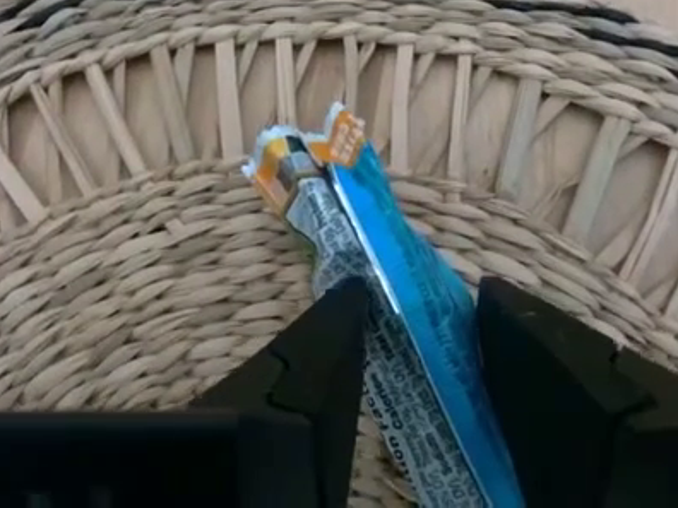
L/R offset to the blue granola bar at [392, 242] from the tips?
Left by 0.6cm
L/R offset to the grey-wrapped bar at [329, 255] from the tips?
Left by 1.9cm
What vertical correction in the tool frame aligns the tool tip with the grey-wrapped bar at [329, 255]?
Up by 0.7cm
